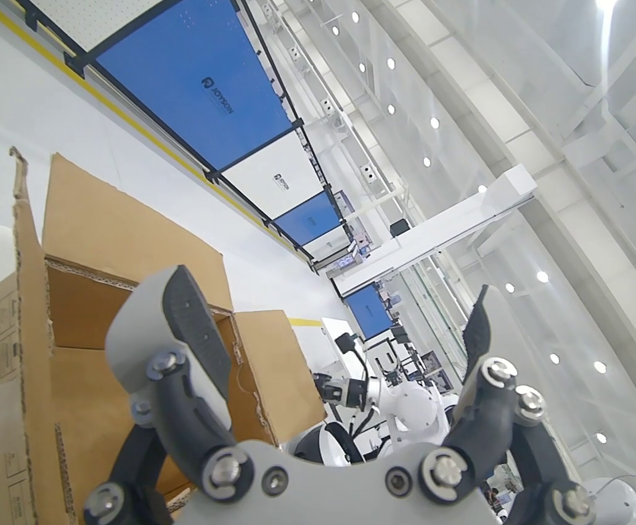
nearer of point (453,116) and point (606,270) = Point (606,270).
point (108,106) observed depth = 1.95 meters.
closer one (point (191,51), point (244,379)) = Point (244,379).
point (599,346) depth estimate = 4.87 meters.
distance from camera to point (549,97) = 4.41 meters.
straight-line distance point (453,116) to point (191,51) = 5.41 meters.
